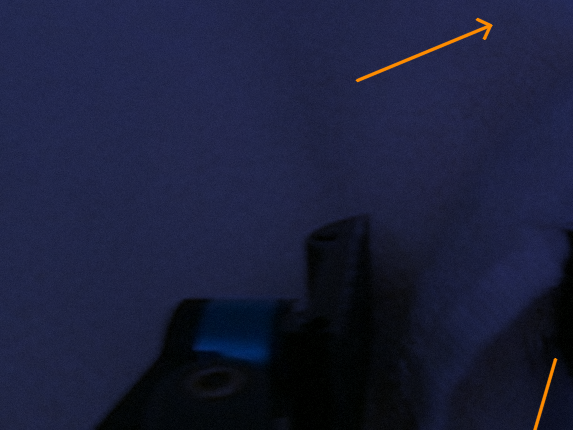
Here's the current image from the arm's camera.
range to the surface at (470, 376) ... 0.086 metres
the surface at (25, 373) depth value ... 0.122 metres
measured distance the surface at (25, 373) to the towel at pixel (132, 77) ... 0.055 metres
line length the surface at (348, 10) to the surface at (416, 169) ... 0.034 metres
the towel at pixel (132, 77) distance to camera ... 0.128 metres
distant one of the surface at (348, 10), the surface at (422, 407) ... The surface at (348, 10)
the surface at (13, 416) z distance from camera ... 0.106 metres
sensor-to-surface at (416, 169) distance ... 0.099 metres
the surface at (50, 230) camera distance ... 0.117 metres
